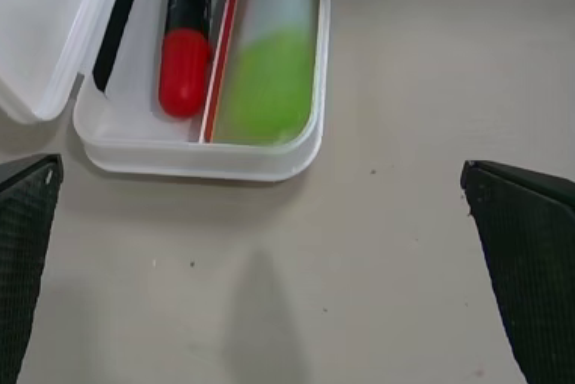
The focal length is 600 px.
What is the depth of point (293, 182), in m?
0.196
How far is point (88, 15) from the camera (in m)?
0.227
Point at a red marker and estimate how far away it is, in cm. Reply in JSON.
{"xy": [186, 49], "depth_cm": 22.1}
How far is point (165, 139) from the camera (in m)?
0.215
